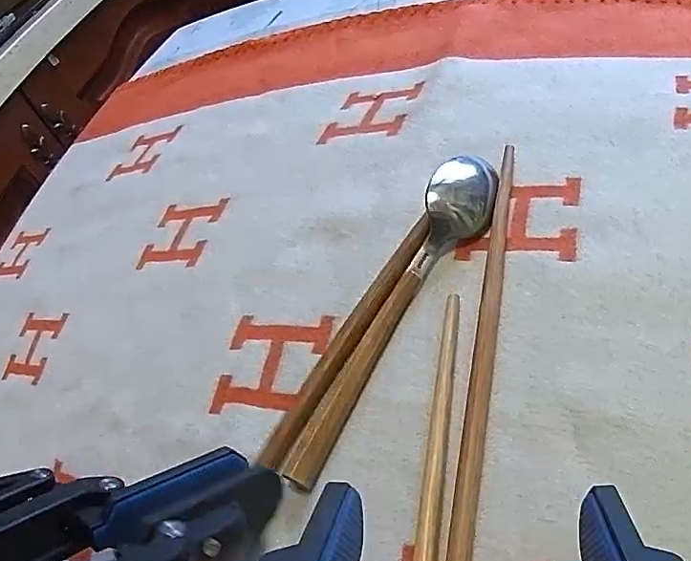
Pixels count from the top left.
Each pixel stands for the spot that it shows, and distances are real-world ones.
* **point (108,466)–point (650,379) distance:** 211 mm.
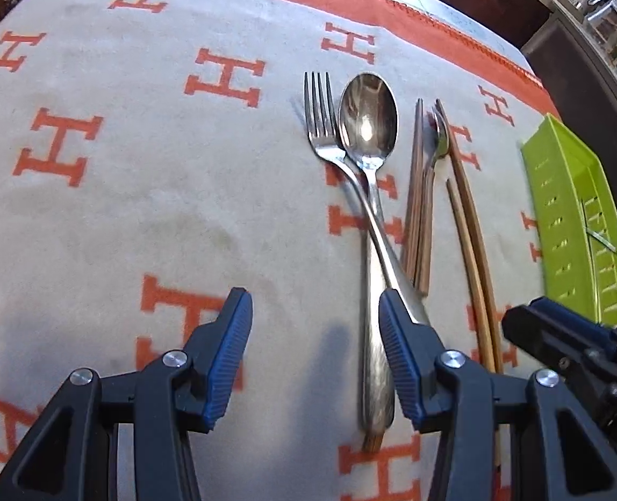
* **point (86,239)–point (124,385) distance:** 82 mm.
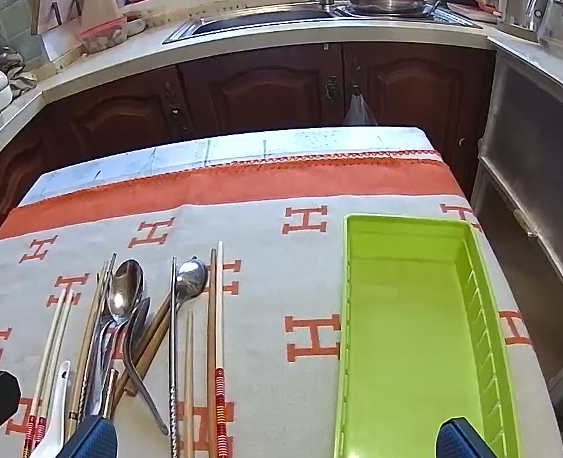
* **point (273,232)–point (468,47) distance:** 757 mm.
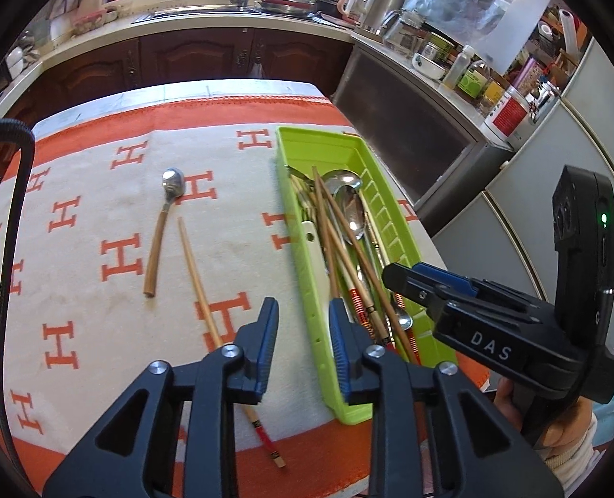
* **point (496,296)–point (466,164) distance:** 511 mm.
